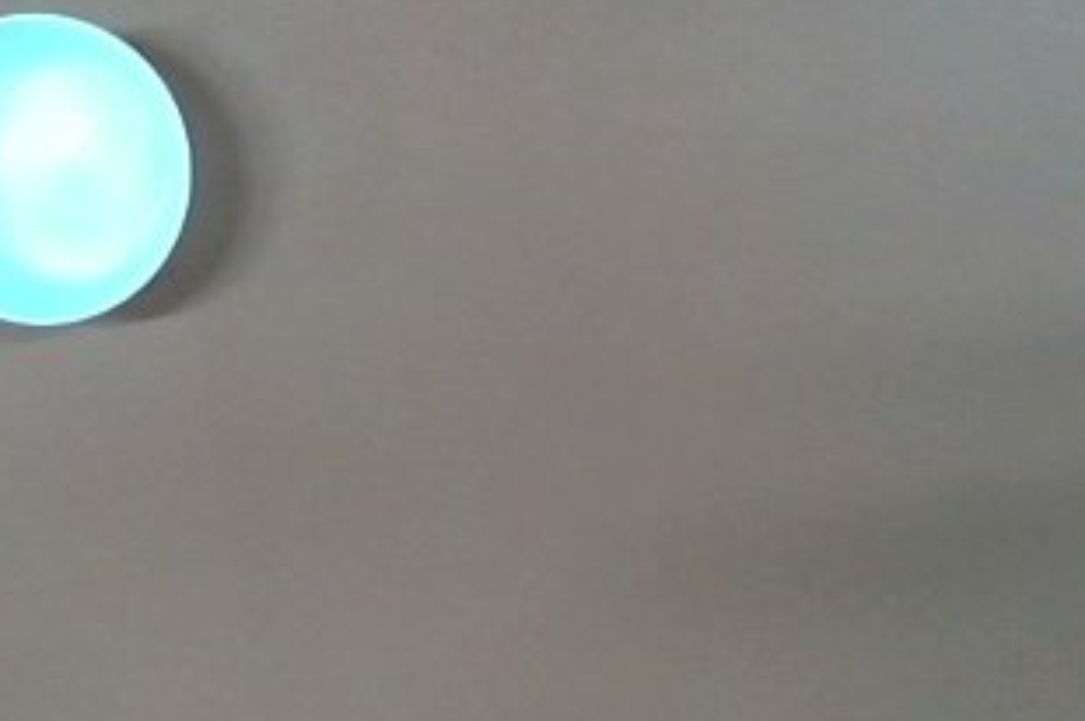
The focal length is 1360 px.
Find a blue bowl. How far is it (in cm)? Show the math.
Pixel: (36, 169)
Edges: (40, 15), (40, 327)
Apparent span = 327 − 15 = 312 px
Real span ≈ 12.4 cm
Depth = focal length × real span / apparent span = 1360 × 12.4 / 312 = 54.1 cm
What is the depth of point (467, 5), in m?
0.549
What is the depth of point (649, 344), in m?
0.560
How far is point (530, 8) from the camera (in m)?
0.548
